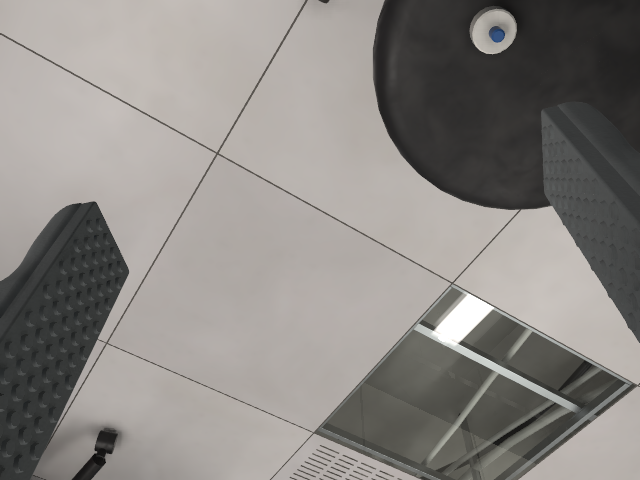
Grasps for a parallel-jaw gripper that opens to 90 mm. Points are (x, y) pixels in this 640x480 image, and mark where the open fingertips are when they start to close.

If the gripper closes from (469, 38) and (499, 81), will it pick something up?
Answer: No

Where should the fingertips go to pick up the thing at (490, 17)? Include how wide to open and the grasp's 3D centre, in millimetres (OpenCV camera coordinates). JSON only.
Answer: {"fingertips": [[466, 54], [519, 2]], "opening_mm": 62, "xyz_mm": [158, -193, 557]}

